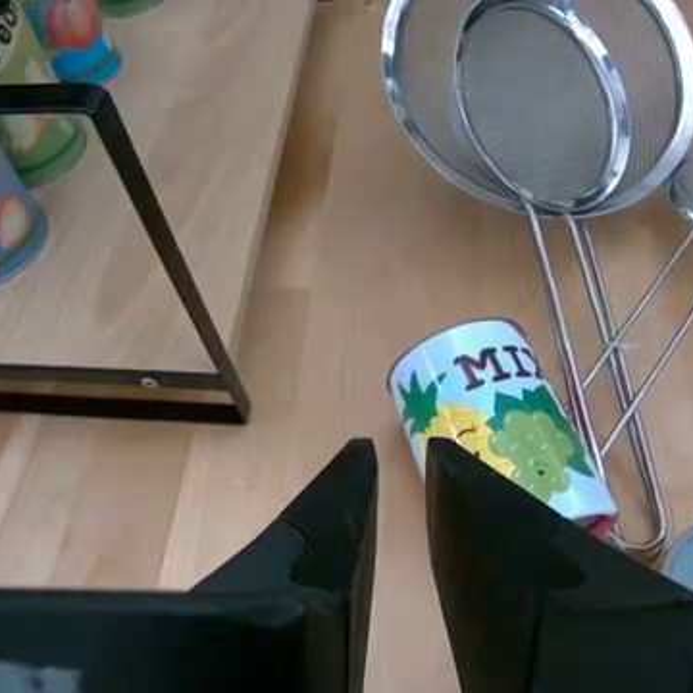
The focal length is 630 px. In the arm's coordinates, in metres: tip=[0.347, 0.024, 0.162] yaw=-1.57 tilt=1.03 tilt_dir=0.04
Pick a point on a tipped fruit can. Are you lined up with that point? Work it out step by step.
Tipped fruit can: pixel (511, 441)
Going straight down, the gripper lands at: (394, 672)
Error right in the picture ≈ 0.045 m
Error up in the picture ≈ 0.059 m
Picture right, in the arm's axes = (cos(yaw), sin(yaw)) = (cos(-1.57), sin(-1.57)) = (0.001, -1.000)
Picture up, in the arm's axes = (-sin(yaw), cos(yaw)) = (1.000, 0.001)
Move = error right × picture right + error up × picture up = 0.045 × (0.001, -1.000) + 0.059 × (1.000, 0.001) = (0.059, -0.045) m
Target = tip + move = (0.347, 0.024) + (0.059, -0.045) = (0.406, -0.021) m
Length of the move = √(0.059² + (-0.045)²) = 0.074 m
Lined up (within 0.02 m)? 0.074 ≥ 0.02, so no
